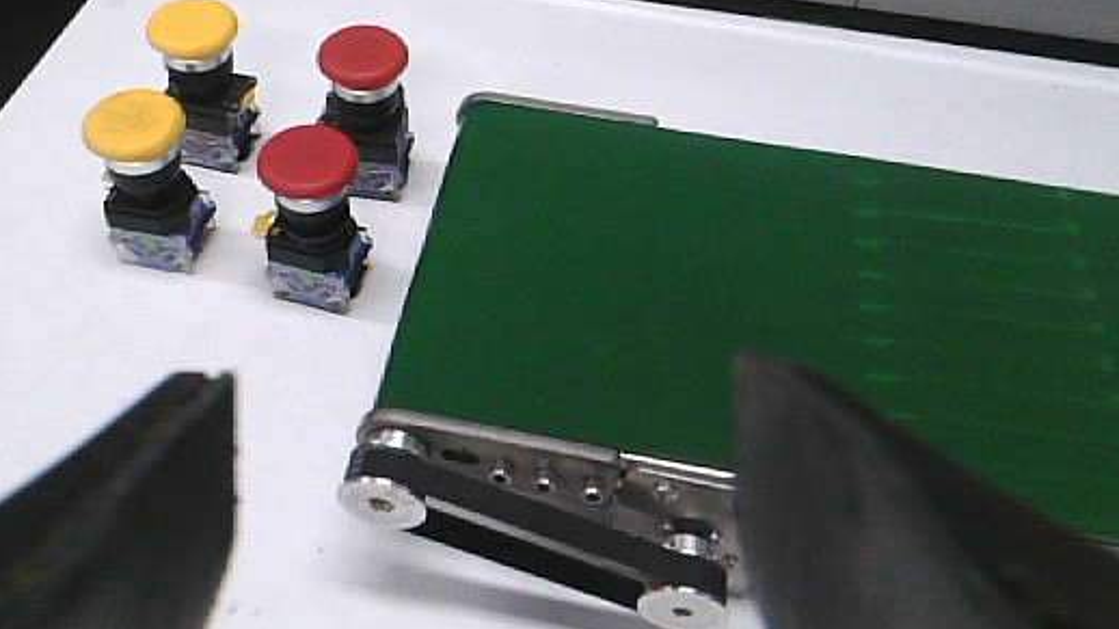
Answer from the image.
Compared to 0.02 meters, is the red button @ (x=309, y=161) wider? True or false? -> true
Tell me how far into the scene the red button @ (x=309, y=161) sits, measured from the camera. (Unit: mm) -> Depth: 399 millimeters.
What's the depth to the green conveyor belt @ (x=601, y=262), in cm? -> About 37.8 centimeters.
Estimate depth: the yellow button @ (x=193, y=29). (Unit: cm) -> It's 45.1 centimeters away.
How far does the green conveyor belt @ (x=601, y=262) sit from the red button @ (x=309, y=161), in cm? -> roughly 11.5 centimeters
